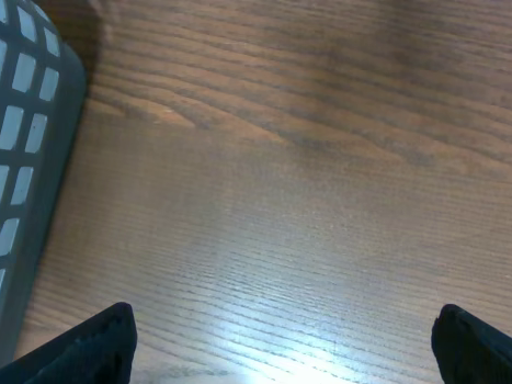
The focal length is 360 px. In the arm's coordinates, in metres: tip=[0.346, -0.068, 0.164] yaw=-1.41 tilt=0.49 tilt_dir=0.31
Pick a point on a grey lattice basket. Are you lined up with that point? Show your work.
Grey lattice basket: pixel (6, 69)
Spot straight below the gripper: (299, 249)
Error right in the image ≈ -0.163 m
Error up in the image ≈ 0.108 m
Image right, in the arm's axes = (cos(yaw), sin(yaw)) = (cos(-1.41), sin(-1.41)) = (0.160, -0.987)
Image up, in the arm's axes = (-sin(yaw), cos(yaw)) = (0.987, 0.160)
Move = error right · image right + error up · image up = -0.163 · (0.160, -0.987) + 0.108 · (0.987, 0.160) = (0.081, 0.178) m
New position = tip + move = (0.346, -0.068) + (0.081, 0.178) = (0.427, 0.110) m
Length of the move = √(0.081² + 0.178²) = 0.196 m
Lined up (within 0.02 m)? 0.196 ≥ 0.02, so no
